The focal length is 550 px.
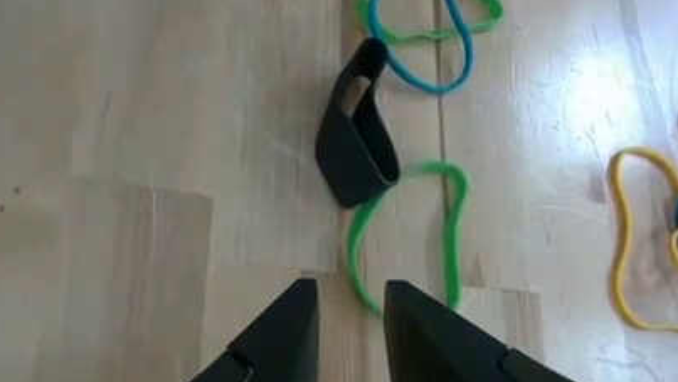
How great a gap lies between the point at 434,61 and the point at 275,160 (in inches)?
3.47

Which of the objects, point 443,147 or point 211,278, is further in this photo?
point 443,147

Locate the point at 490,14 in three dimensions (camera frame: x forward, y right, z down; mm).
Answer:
(257, 68, -80)

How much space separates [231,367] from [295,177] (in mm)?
123

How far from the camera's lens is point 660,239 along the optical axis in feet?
0.851

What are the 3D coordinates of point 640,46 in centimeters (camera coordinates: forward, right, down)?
(30.0, 15.8, -7.6)

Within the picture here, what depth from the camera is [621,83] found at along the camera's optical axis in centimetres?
28.3

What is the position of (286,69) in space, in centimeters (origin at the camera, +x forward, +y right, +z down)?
(20.2, -1.9, -4.4)

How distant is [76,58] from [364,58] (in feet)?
0.312

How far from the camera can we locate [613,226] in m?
0.249

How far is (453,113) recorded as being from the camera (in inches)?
9.01

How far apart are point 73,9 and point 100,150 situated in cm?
4.9

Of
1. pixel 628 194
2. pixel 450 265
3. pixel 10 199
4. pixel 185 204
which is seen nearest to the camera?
pixel 10 199

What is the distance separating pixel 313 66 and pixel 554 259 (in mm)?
124

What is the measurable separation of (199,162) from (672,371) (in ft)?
0.706

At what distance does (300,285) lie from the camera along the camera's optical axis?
0.342 feet

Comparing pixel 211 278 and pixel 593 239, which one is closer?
pixel 211 278

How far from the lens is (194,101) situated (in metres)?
0.182

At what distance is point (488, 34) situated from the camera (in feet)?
0.828

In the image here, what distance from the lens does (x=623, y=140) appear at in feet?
0.886

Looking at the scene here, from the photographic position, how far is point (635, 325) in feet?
0.773

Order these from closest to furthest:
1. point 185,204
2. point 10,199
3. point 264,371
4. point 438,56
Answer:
point 264,371, point 10,199, point 185,204, point 438,56

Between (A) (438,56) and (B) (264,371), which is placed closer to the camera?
(B) (264,371)
